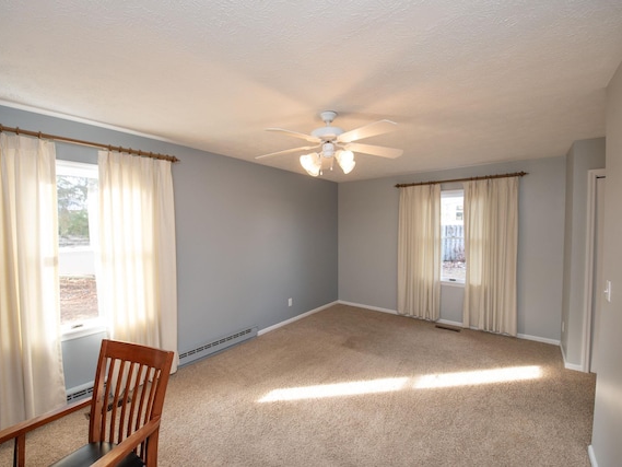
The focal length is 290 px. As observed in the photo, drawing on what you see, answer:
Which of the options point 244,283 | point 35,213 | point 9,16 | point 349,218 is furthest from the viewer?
point 349,218

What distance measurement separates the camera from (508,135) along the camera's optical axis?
2.91 m

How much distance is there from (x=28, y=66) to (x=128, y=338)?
2214 mm

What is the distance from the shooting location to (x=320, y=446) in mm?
2032

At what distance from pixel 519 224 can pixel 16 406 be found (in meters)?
5.59

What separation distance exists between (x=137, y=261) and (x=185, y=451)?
5.43 ft

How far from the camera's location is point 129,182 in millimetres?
2638

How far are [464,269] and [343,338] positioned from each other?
2187 millimetres

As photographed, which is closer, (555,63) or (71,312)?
(555,63)

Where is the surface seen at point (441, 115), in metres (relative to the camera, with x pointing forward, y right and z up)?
(2.35, 1.03, 0.94)

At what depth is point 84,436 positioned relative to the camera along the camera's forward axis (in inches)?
80.1

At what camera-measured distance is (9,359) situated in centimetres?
198

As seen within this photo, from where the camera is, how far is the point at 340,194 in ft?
18.7

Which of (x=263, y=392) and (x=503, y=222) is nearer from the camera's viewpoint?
(x=263, y=392)

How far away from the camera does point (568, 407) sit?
2520mm

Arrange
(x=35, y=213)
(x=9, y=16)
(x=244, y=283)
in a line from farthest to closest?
(x=244, y=283) > (x=35, y=213) > (x=9, y=16)

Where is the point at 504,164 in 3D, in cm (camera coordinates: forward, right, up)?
(416, 270, 97)

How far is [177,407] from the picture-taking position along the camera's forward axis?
2418mm

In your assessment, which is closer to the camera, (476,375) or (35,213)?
(35,213)

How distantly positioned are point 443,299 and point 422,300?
31 cm

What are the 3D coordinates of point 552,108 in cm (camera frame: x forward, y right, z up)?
(226, 182, 94)

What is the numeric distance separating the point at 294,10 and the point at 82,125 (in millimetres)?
2262

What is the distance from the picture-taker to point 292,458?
6.29ft
